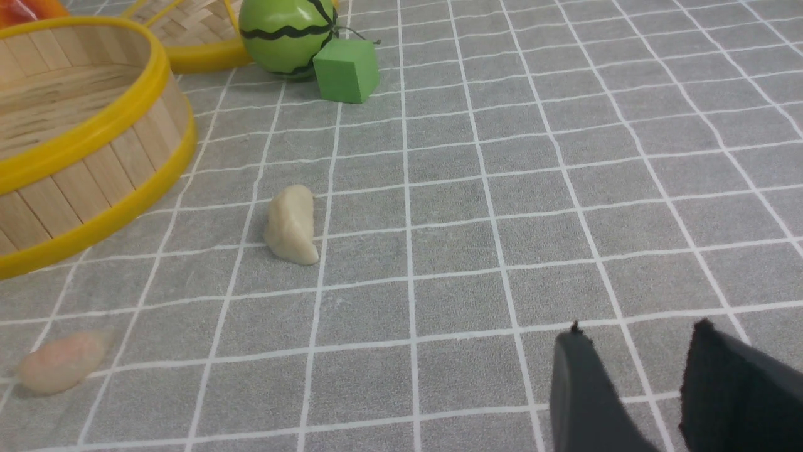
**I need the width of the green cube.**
approximately 49 mm

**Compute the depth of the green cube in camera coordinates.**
approximately 408 mm

